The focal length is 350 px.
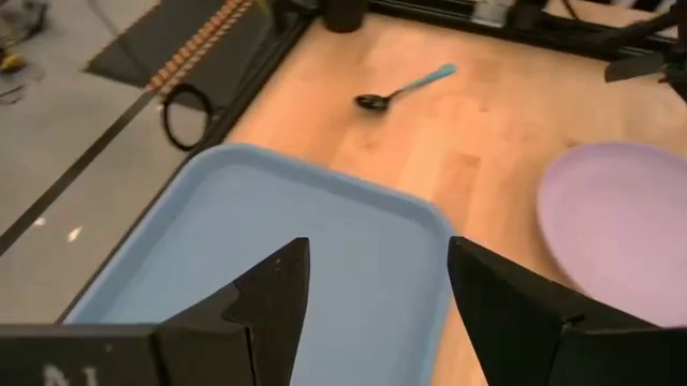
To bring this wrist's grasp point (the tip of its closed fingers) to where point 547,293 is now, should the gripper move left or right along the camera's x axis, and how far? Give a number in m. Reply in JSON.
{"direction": "right", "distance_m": 0.029}

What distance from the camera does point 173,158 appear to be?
1.638 m

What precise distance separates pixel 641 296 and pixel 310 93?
50.3 centimetres

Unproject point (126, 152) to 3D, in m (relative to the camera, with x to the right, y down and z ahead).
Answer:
(-1.056, -0.212, 1.654)

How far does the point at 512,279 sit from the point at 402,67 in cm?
56.8

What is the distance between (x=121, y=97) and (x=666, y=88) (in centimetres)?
216.4

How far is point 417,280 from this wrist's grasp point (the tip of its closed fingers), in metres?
0.300

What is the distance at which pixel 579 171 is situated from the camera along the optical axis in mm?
457

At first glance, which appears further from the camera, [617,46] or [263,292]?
[617,46]

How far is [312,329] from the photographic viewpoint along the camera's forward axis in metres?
0.365

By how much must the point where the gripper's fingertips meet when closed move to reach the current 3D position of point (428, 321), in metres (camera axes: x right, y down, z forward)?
(0.075, 0.109, 0.247)

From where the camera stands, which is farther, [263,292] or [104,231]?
[104,231]

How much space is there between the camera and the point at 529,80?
566mm

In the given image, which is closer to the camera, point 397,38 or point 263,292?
point 263,292

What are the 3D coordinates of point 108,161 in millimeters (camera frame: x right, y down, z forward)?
(-1121, -168, 1627)

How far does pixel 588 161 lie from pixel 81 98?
2273 mm

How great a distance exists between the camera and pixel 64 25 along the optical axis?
217.2 cm

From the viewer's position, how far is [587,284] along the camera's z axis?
388 millimetres

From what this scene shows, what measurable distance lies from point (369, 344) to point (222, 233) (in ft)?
0.713

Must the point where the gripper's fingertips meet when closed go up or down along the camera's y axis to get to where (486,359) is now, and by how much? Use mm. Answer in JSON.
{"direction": "down", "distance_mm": 19}

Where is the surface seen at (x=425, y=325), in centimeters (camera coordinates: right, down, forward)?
(8.2, 13.3, 35.7)

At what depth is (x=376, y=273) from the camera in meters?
0.397

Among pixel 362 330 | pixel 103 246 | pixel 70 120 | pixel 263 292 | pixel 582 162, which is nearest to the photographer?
pixel 263 292

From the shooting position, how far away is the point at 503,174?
18.50 inches

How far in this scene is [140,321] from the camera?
0.370 m

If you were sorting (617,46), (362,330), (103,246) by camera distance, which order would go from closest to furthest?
(362,330) → (617,46) → (103,246)

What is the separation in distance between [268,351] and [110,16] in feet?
9.062
